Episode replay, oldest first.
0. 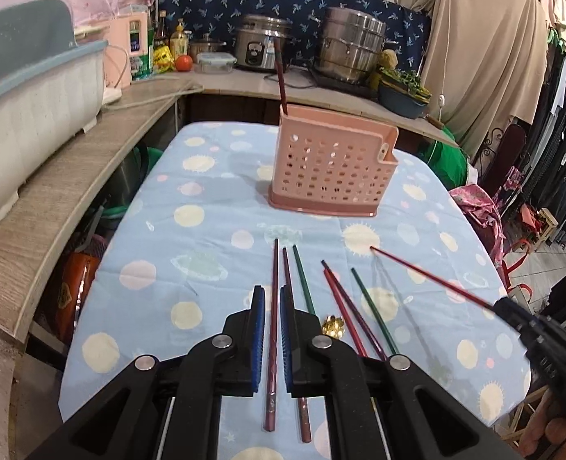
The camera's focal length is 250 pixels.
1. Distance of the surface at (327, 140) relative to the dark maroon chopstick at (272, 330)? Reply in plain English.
Somewhere around 237 millimeters.
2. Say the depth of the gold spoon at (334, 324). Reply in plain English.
I'd say 261 millimeters.
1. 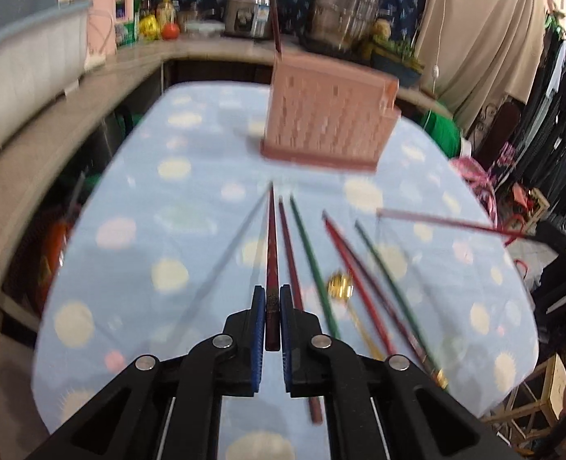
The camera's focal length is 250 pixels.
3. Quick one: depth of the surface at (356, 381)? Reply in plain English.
Maybe 56 millimeters.
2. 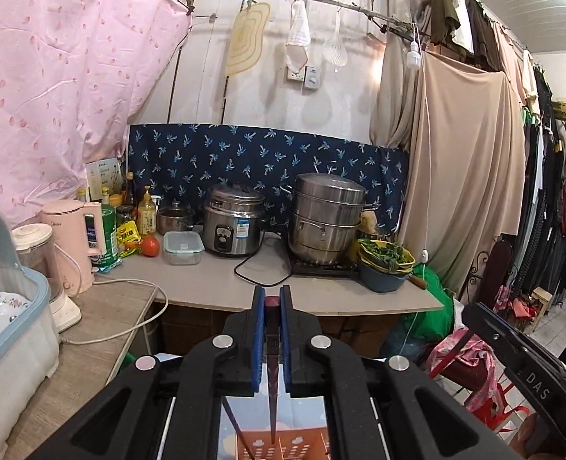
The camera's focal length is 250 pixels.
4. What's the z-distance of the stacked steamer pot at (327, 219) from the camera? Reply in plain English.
It's about 895 millimeters away.
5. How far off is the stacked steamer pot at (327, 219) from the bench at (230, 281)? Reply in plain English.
401 millimeters or so.
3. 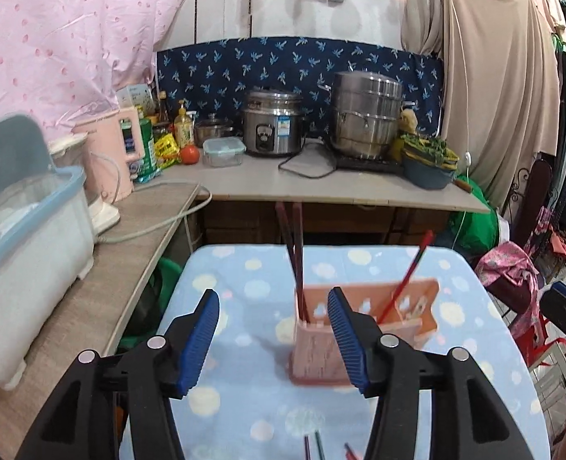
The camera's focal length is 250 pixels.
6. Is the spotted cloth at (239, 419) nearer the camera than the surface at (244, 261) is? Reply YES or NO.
YES.
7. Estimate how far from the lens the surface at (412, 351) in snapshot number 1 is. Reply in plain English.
It's 207 millimeters away.
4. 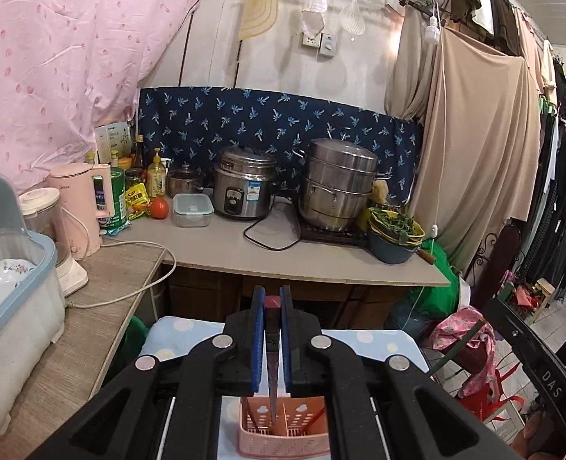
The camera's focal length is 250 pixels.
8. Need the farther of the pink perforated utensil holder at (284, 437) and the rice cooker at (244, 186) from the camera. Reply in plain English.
The rice cooker, by depth.
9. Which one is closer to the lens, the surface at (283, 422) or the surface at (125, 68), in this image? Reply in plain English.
The surface at (283, 422) is closer.
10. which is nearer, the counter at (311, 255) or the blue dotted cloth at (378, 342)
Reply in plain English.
It's the blue dotted cloth.
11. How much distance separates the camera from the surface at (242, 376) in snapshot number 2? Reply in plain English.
That's 64 millimeters.
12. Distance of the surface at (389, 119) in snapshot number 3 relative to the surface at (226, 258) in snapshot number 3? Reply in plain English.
approx 737 millimeters
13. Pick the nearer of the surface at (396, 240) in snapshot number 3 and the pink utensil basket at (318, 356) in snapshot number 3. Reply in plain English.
That's the pink utensil basket at (318, 356) in snapshot number 3.
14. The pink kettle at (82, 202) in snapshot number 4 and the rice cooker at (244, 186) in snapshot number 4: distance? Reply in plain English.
Approximately 570 millimeters.
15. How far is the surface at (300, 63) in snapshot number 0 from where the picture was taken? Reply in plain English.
It's about 1159 millimeters away.
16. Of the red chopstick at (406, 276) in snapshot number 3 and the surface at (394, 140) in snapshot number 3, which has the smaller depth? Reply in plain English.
That would be the red chopstick at (406, 276) in snapshot number 3.
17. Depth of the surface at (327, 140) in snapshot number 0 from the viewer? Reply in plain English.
Maybe 307 millimeters.
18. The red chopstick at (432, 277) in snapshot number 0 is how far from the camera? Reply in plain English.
It's about 337 millimeters away.
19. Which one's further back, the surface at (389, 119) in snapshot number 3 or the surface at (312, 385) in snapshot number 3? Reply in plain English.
The surface at (389, 119) in snapshot number 3 is further away.
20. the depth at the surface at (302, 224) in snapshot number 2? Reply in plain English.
935 millimeters, roughly.
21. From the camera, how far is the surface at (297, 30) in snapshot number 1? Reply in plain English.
I'd say 1025 millimeters.
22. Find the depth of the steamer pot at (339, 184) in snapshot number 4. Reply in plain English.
Close to 867 millimeters.
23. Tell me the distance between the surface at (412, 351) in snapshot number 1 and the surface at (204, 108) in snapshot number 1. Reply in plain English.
Around 495 millimeters.
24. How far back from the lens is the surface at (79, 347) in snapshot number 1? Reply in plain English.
The depth is 146 millimeters.
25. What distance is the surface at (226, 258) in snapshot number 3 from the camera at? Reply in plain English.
530 millimeters from the camera.
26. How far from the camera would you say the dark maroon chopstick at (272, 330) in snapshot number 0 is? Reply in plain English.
Looks like 252 millimeters.
